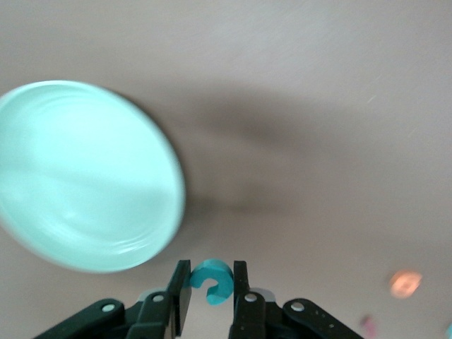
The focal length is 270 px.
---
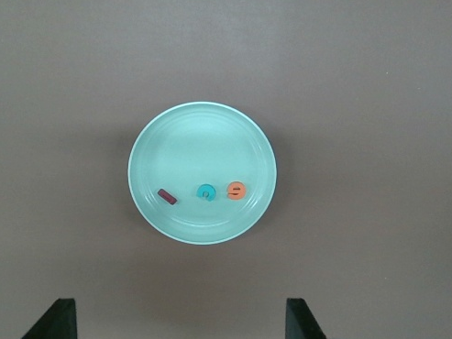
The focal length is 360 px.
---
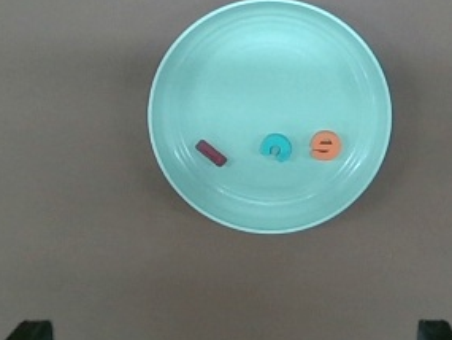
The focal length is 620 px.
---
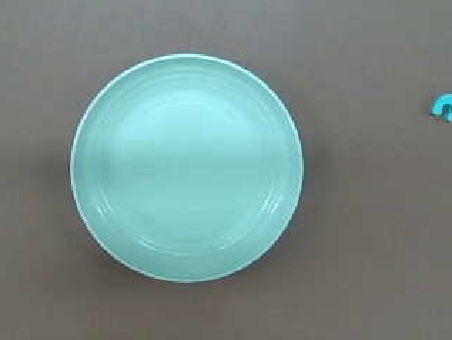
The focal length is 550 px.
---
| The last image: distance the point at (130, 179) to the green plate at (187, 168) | 5.2 cm |
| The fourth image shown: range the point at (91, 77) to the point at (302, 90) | 18.2 cm |
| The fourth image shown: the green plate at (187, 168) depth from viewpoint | 48.9 cm |
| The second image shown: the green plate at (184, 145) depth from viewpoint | 48.1 cm |
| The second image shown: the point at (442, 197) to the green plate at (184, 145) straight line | 37.8 cm |
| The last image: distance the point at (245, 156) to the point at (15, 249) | 22.9 cm |
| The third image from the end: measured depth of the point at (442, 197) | 52.7 cm |
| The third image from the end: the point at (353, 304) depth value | 56.4 cm |
